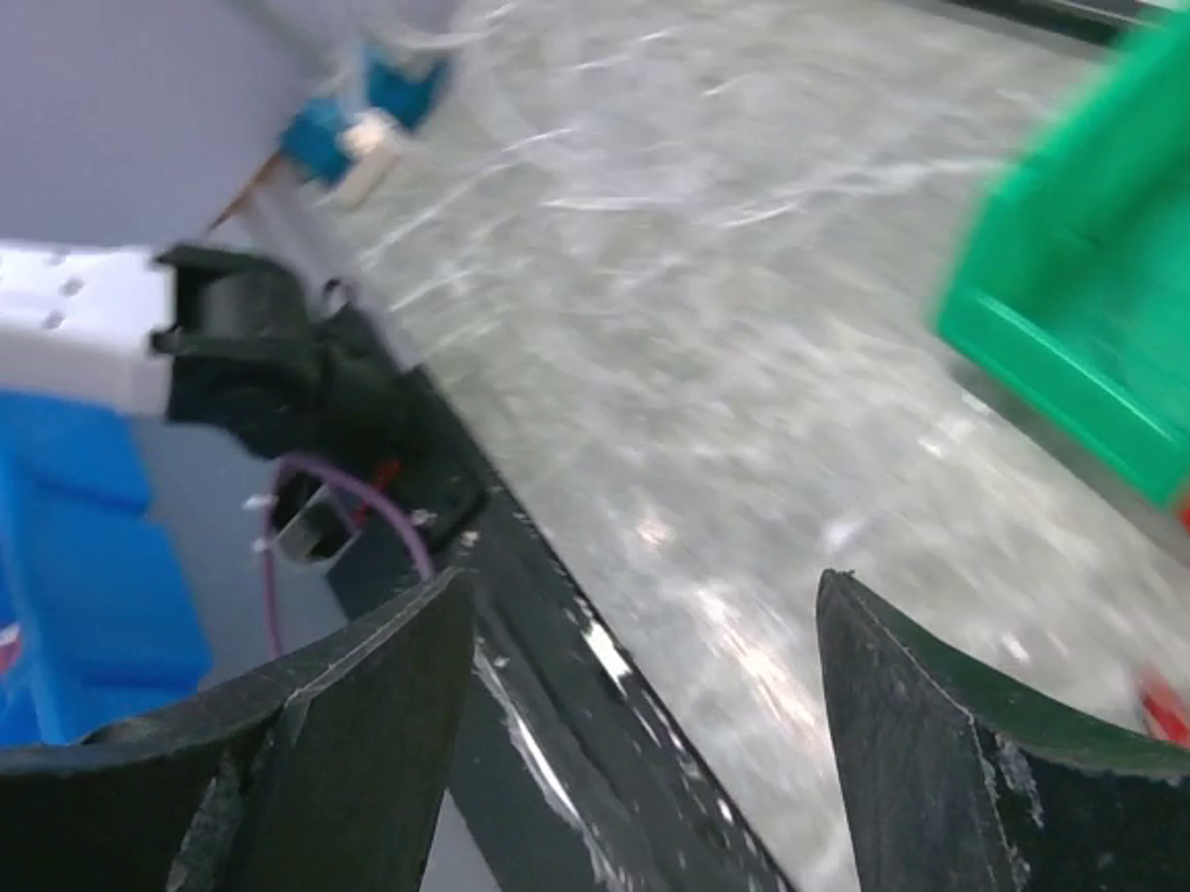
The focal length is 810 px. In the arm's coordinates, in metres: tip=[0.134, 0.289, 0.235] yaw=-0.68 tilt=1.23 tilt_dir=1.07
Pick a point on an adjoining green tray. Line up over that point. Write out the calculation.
Adjoining green tray: pixel (1135, 282)
Spot straight below the gripper: (903, 680)
Gap right in the picture ≈ 0.111 m
Gap up in the picture ≈ 0.160 m
Picture right, in the arm's axes = (cos(yaw), sin(yaw)) = (cos(-0.68), sin(-0.68)) = (0.778, -0.629)
Picture up, in the arm's axes = (-sin(yaw), cos(yaw)) = (0.629, 0.778)
Move = gap right * picture right + gap up * picture up = 0.111 * (0.778, -0.629) + 0.160 * (0.629, 0.778) = (0.187, 0.055) m
Target = tip + move = (0.134, 0.289) + (0.187, 0.055) = (0.321, 0.344) m
Distance to move = sqrt(0.187^2 + 0.055^2) = 0.195 m
Already lined up (within 0.02 m)? 0.195 >= 0.02, so no
